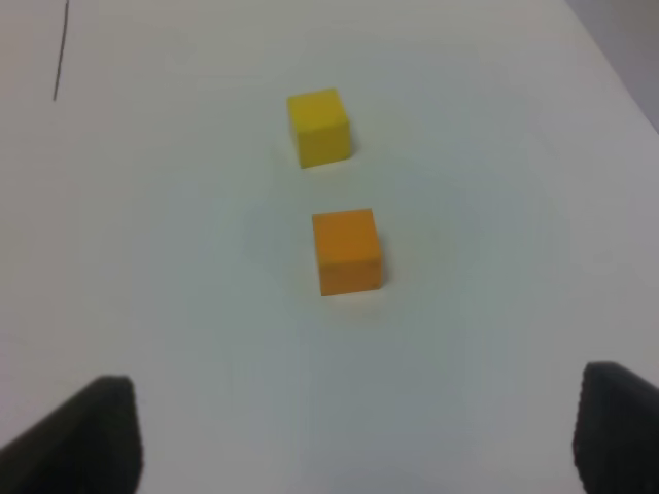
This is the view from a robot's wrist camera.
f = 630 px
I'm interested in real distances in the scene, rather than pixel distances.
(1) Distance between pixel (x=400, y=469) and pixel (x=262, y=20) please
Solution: ~45.1 centimeters
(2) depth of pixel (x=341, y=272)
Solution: ~39.5 centimeters
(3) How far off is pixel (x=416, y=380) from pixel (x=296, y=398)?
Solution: ~7.3 centimeters
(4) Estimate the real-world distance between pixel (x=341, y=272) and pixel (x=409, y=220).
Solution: ~8.6 centimeters
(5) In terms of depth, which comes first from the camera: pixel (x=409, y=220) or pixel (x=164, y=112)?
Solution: Pixel (x=409, y=220)
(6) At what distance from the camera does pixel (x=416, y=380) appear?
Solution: ~37.7 centimeters
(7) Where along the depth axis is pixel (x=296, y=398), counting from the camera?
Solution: ~37.0 centimeters
